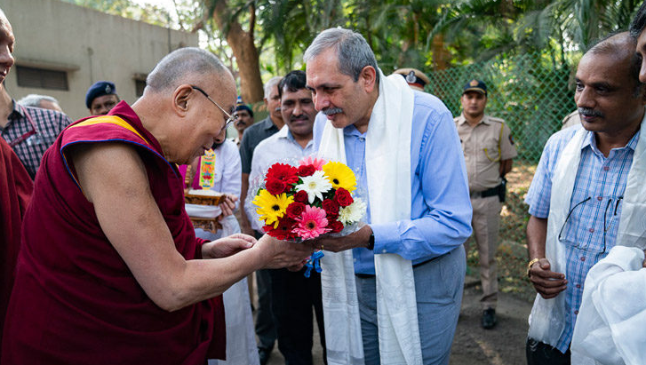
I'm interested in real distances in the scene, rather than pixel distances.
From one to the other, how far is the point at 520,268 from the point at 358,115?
4354 mm

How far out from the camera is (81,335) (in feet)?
5.30

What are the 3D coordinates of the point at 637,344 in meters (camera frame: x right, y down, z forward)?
(1.08, 0.55, 1.44)

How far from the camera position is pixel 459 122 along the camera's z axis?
17.8 feet

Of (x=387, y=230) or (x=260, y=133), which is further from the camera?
(x=260, y=133)

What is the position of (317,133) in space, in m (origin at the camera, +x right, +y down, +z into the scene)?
(-0.04, -0.32, 2.78)

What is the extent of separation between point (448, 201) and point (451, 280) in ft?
1.56

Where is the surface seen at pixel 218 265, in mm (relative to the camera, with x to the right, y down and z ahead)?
(-430, 343, 1730)

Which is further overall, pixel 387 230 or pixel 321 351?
pixel 321 351

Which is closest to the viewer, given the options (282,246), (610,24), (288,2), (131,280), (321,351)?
(131,280)

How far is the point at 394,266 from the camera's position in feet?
7.10

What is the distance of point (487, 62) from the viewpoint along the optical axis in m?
5.49

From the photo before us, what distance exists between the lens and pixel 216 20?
12868mm

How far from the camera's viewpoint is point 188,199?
3491mm

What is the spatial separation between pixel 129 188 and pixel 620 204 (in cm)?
214

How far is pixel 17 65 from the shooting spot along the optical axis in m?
11.8

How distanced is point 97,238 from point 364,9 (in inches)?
416

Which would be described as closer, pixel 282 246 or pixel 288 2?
pixel 282 246

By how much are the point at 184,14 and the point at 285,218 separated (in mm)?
27830

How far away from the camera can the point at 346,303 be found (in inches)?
93.7

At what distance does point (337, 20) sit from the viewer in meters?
10.5

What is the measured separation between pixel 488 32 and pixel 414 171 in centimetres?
894

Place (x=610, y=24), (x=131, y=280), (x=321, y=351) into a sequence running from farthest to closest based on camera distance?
(x=610, y=24), (x=321, y=351), (x=131, y=280)
